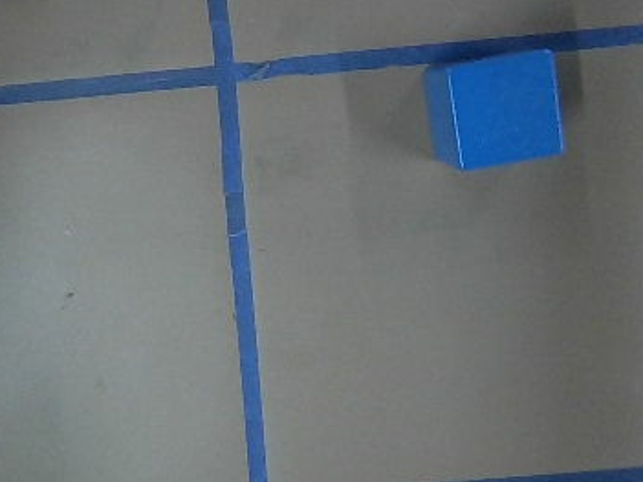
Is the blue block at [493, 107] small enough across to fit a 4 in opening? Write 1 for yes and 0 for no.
1
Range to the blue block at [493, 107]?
It's about 39.1 cm away.
